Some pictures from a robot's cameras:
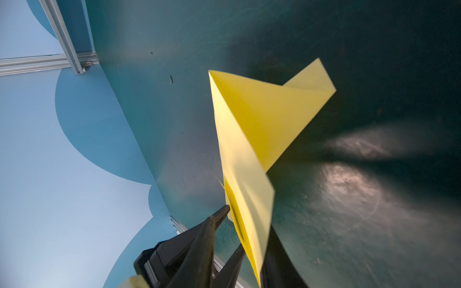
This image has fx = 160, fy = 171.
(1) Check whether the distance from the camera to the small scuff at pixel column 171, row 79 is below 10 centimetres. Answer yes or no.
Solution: No
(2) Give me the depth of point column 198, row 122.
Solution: About 20 centimetres
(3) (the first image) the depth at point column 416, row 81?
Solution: About 6 centimetres
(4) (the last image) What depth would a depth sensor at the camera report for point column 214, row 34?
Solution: About 12 centimetres
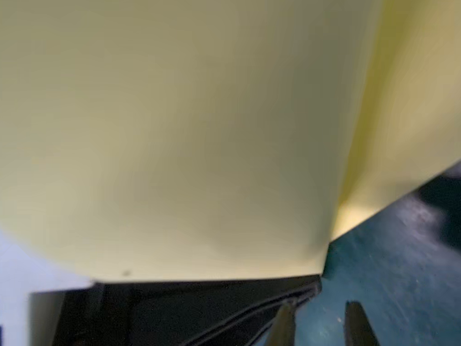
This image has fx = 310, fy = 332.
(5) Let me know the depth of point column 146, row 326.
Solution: About 12 centimetres
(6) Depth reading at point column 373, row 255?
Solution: About 11 centimetres
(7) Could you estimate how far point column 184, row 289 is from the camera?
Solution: About 13 centimetres
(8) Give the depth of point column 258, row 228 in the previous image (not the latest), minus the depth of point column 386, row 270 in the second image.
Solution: -3 centimetres
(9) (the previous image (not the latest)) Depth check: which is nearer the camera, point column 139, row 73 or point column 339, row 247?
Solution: Point column 339, row 247
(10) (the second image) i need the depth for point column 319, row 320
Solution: About 17 centimetres
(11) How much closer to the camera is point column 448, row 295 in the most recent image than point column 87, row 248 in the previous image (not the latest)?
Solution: 50 centimetres
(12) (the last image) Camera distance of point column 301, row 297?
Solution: About 15 centimetres
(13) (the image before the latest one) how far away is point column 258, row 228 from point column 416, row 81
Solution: About 9 centimetres
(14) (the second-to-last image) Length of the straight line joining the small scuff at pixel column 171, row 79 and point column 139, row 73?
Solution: About 15 centimetres
